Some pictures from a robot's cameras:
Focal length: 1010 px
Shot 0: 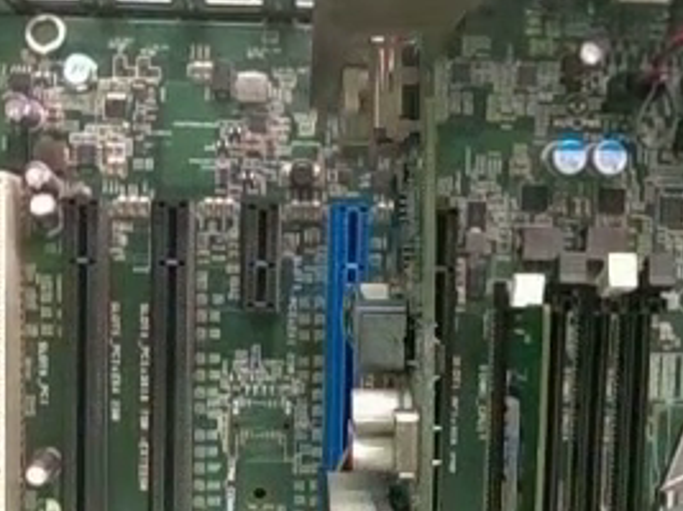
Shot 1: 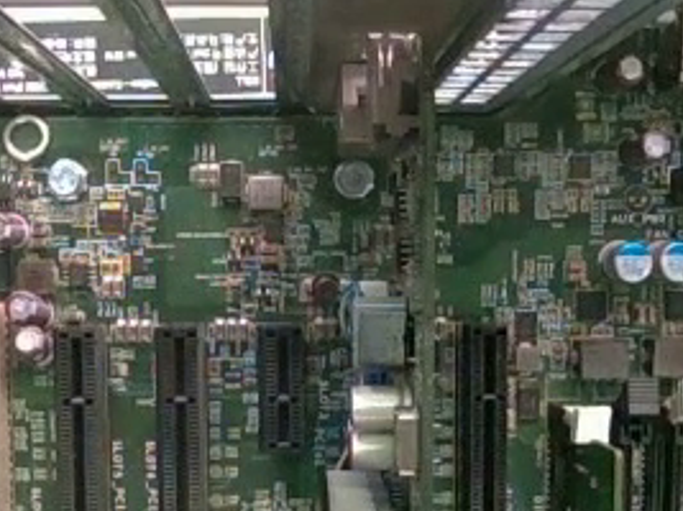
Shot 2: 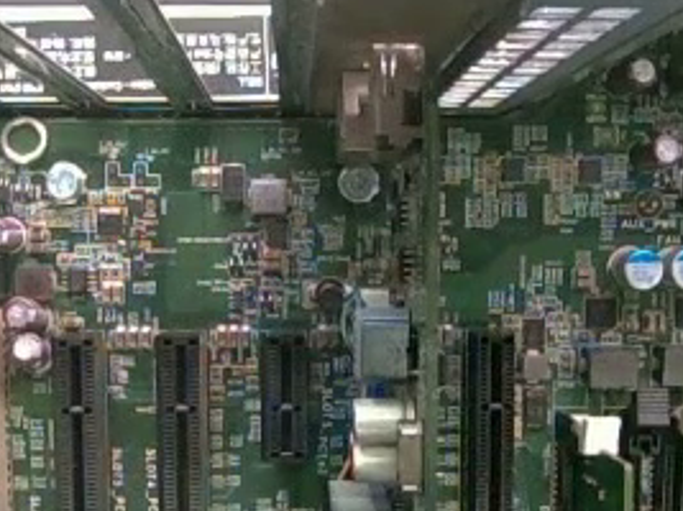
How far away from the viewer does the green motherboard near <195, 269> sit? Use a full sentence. In this image, the depth of the green motherboard near <195, 269> is roughly 0.203 metres.
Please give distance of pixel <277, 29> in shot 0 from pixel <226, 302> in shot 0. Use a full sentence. distance from pixel <277, 29> in shot 0 to pixel <226, 302> in shot 0 is roughly 0.065 metres
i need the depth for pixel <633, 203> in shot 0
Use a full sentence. Looking through the camera, pixel <633, 203> in shot 0 is about 0.244 metres away.
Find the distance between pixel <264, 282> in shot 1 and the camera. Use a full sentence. Seen from the camera, pixel <264, 282> in shot 1 lies at a depth of 0.208 metres.
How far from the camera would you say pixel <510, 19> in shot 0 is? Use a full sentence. The range from the camera to pixel <510, 19> in shot 0 is 0.243 metres.
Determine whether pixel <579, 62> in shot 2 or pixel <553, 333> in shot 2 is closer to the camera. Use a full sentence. Of the two, pixel <579, 62> in shot 2 and pixel <553, 333> in shot 2, the one nearest the camera is pixel <579, 62> in shot 2.
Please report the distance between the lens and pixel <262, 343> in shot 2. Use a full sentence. The image puts pixel <262, 343> in shot 2 at a depth of 0.201 metres.
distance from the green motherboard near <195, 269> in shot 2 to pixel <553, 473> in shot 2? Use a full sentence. Taking depth into account, the green motherboard near <195, 269> in shot 2 and pixel <553, 473> in shot 2 are 0.084 metres apart.
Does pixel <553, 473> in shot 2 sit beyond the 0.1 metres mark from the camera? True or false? True.
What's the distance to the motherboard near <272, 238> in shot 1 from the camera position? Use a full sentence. The distance between the lens and the motherboard near <272, 238> in shot 1 is 0.208 metres.
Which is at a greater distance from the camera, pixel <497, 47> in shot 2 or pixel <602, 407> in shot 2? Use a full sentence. From the camera's viewpoint, the farther of pixel <497, 47> in shot 2 and pixel <602, 407> in shot 2 is pixel <602, 407> in shot 2.
